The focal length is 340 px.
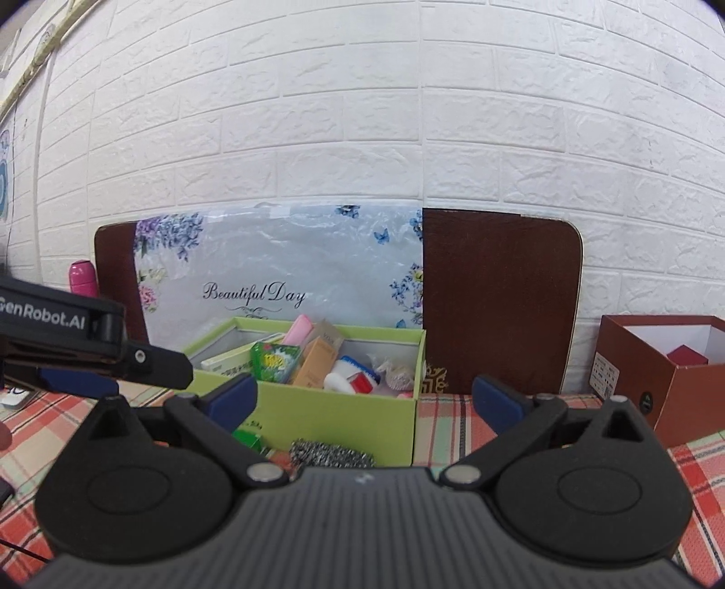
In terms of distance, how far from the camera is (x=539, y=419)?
0.242 feet

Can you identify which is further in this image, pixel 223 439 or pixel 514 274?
pixel 514 274

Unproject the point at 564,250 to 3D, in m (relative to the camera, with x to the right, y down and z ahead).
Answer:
(0.253, -0.057, 0.370)

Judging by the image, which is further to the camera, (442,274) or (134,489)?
(442,274)

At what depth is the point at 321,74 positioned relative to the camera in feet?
1.292

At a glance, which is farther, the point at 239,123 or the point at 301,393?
the point at 239,123

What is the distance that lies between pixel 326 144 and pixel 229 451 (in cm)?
42.9

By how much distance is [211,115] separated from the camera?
437 millimetres

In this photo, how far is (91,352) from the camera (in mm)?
83

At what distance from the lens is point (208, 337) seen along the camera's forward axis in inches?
16.11

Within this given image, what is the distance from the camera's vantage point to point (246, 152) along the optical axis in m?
0.442

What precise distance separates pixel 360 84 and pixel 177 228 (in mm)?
347

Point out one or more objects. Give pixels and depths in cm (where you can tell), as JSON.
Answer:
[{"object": "red-brown open carton", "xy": [670, 389]}, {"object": "box", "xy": [340, 421], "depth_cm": 29.1}]

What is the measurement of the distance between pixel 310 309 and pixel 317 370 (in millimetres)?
128

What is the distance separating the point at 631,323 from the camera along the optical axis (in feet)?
1.228

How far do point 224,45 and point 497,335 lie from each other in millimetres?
608

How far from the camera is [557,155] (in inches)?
14.28

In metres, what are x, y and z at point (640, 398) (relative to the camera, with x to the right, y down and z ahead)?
(0.309, 0.115, 0.268)
